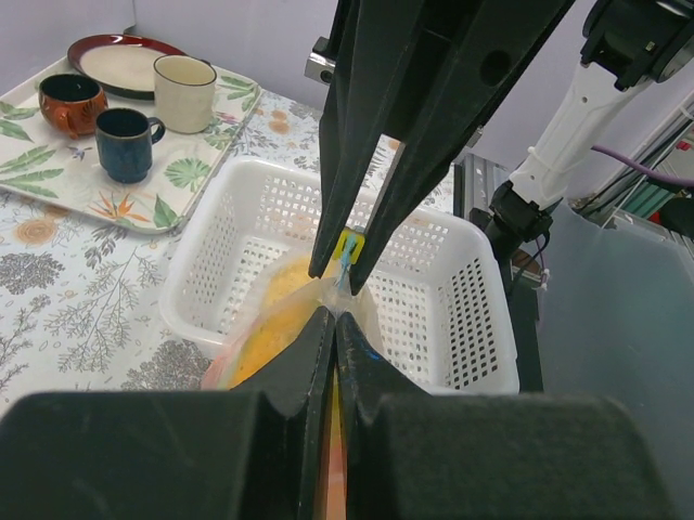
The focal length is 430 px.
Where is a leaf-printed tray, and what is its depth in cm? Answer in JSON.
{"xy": [54, 168], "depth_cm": 54.8}
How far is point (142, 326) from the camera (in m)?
0.451
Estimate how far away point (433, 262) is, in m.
0.607
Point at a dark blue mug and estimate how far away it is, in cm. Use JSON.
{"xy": [126, 138], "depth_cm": 50.7}
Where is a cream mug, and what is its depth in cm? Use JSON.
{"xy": [184, 78], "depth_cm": 64.2}
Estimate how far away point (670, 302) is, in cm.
77.7
